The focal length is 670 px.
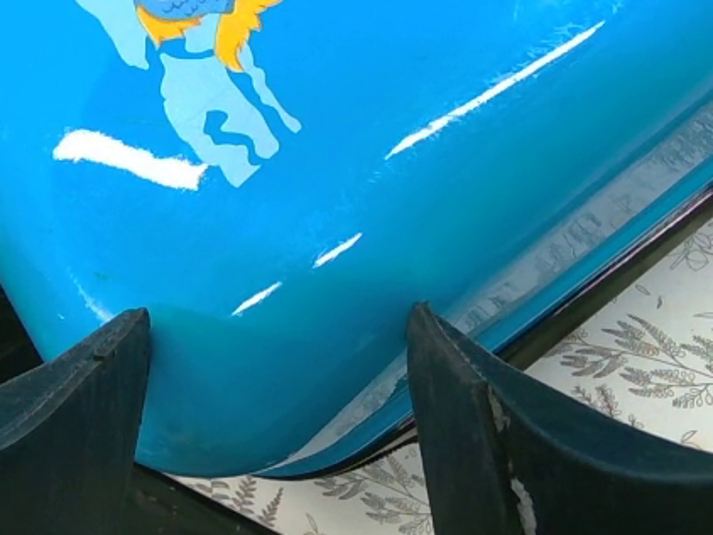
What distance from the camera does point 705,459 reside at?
0.247 ft

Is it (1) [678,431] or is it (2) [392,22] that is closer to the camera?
(2) [392,22]

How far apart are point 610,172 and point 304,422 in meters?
0.091

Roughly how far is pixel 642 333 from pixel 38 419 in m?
0.306

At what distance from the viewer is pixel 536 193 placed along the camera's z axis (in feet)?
0.491

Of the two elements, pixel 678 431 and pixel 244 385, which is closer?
pixel 244 385

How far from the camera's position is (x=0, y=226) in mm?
173

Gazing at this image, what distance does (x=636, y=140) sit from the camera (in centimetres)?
15.3

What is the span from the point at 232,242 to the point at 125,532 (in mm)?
316

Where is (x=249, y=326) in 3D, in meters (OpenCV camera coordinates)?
(-0.024, 0.013, 0.147)

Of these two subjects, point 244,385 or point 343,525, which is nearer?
point 244,385

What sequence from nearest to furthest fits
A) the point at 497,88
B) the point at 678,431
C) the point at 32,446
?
the point at 32,446
the point at 497,88
the point at 678,431

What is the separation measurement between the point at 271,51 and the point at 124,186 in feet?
0.159

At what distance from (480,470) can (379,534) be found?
0.274m

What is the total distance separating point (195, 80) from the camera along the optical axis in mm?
157

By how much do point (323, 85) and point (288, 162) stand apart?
2.0 centimetres

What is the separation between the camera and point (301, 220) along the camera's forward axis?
5.74 inches

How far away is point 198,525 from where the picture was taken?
0.381 meters

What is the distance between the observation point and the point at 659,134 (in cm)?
15.7

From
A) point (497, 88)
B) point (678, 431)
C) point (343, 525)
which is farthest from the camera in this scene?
point (343, 525)

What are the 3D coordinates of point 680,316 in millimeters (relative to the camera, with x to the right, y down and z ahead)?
(151, 23, 329)

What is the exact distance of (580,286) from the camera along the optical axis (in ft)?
0.669

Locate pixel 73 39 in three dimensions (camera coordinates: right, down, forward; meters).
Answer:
(-0.076, -0.062, 0.170)
